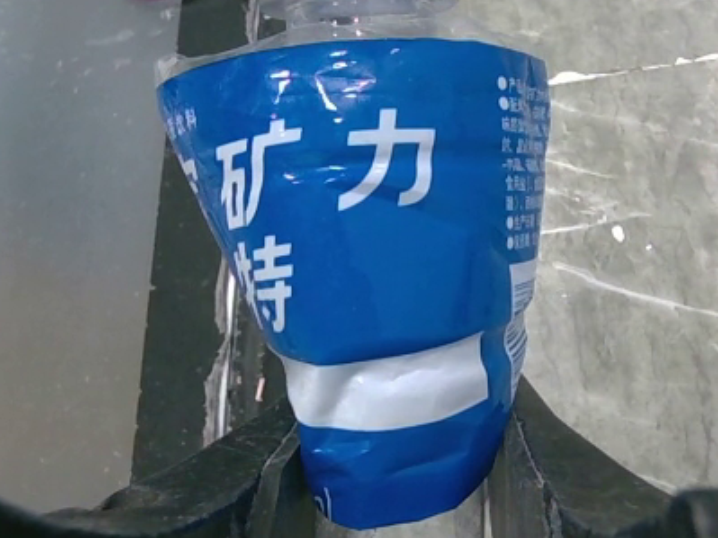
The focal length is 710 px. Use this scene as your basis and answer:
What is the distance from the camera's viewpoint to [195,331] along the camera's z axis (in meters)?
0.386

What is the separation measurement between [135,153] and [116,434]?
16.5cm

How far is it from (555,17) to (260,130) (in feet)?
1.034

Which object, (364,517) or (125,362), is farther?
(125,362)

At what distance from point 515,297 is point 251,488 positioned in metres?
0.044

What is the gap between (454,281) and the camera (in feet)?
0.299

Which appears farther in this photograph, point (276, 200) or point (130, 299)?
point (130, 299)

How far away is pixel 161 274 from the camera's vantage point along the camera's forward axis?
40.6cm

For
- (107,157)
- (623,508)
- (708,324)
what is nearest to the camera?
(623,508)

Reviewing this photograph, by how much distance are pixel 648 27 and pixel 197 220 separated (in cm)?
26.0

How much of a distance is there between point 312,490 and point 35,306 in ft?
1.247

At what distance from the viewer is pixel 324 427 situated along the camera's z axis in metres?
0.092

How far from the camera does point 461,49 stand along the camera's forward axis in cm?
9.3

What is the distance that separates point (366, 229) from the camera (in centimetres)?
8.9

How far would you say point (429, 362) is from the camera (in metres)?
0.090

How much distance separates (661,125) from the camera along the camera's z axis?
1.057ft

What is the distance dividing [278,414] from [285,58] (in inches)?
2.04

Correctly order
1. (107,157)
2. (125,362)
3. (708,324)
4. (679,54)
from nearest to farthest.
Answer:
1. (708,324)
2. (679,54)
3. (125,362)
4. (107,157)

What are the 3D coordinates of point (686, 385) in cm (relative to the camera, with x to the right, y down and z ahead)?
(13.9, 5.0, 28.5)

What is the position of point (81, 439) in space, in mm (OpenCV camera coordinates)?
(-147, 92, 395)

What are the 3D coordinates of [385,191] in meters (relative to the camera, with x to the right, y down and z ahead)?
(0.004, -0.010, 0.089)

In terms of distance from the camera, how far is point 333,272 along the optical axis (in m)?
0.089

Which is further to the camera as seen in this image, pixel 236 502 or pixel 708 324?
pixel 708 324
